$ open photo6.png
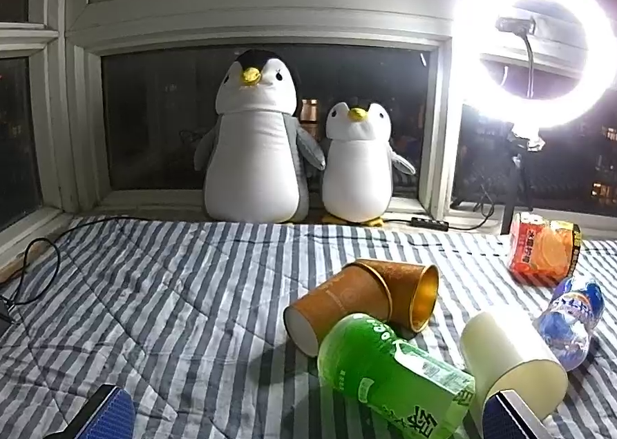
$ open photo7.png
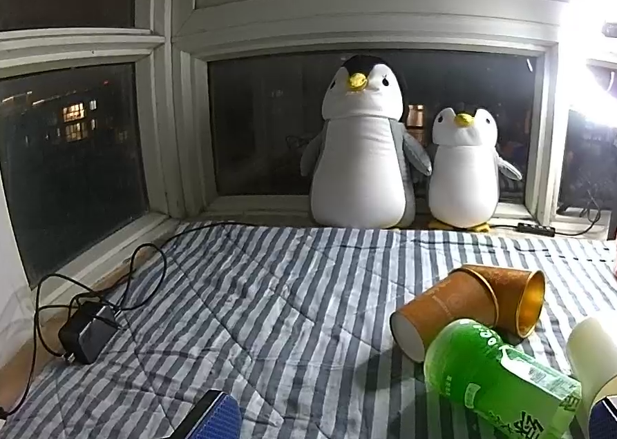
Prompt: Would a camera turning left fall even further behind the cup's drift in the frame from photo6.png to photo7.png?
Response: yes

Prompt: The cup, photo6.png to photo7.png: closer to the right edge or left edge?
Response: right edge

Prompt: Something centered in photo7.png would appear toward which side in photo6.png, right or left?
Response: left

